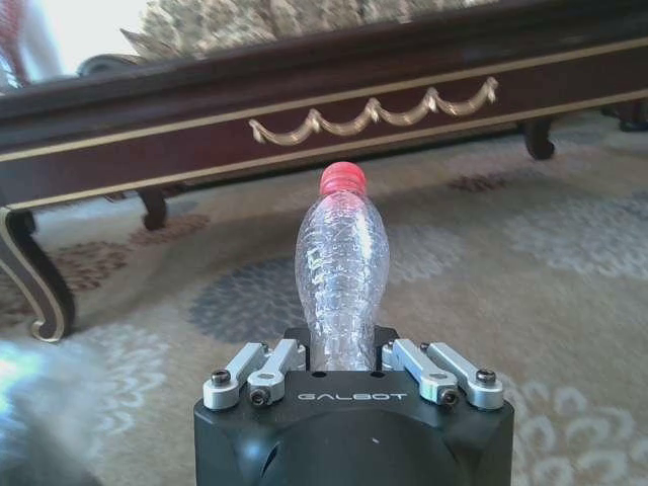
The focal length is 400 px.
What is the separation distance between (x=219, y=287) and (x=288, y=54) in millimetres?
582

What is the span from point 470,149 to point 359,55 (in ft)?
4.366

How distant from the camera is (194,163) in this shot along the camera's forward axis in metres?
0.748

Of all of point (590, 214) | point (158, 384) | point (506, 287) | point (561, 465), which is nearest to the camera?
point (561, 465)

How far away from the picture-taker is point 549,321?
677 mm

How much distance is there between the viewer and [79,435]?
24.31 inches

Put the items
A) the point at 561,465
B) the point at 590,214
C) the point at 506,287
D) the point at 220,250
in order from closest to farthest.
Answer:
the point at 561,465, the point at 506,287, the point at 590,214, the point at 220,250

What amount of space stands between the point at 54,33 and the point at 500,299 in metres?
2.955

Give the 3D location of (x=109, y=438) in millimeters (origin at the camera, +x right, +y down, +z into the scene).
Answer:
(-319, 295, 601)

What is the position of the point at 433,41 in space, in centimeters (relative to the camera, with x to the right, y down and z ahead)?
(19.6, -35.1, 67.4)

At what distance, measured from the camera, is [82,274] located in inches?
48.07

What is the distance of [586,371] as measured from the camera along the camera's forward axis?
568 millimetres

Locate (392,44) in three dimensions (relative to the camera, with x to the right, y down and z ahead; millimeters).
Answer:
(124, -342, 668)

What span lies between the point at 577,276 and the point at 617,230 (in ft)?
0.839

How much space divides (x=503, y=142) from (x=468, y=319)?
1431 millimetres

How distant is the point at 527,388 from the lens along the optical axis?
0.558 metres

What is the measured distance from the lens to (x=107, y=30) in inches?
96.20

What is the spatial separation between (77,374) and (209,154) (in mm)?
496

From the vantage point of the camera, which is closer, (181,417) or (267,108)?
(181,417)

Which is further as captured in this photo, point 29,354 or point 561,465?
point 29,354

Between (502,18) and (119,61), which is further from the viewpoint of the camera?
(119,61)

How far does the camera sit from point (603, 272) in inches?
30.57

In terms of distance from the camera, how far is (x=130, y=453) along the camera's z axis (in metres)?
0.570
